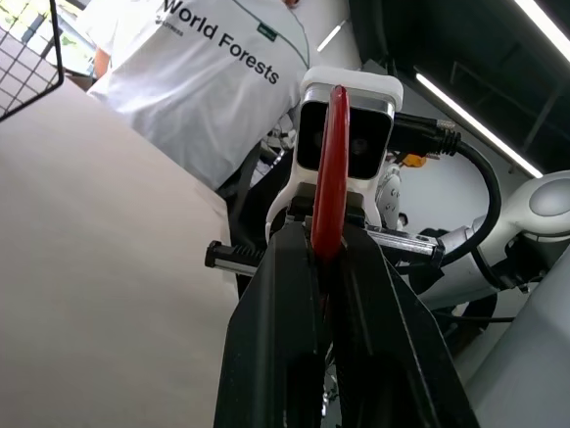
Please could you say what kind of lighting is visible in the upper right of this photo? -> Bright white strip lights.
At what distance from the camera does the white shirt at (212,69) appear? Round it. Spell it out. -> Eighty-nine centimetres.
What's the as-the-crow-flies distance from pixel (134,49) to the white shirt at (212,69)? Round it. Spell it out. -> Eighteen centimetres.
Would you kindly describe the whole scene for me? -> Dark gripper fingers in the foreground hold a long, glossy red object with a pointed tip. Behind them are a white and silver device with a dark front, a black cable and white robot-like parts, while a plain pale surface fills the left side. A person in a white shirt with printed lettering stands at the top, near part of a black wire grid, and bright strip lights shine overhead.
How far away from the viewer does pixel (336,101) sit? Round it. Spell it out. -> Eight centimetres.
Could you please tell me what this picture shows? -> A slim red object is held upright between two black gripper fingers, with a camera-like device, a pale tabletop and someone in a white shirt behind it.
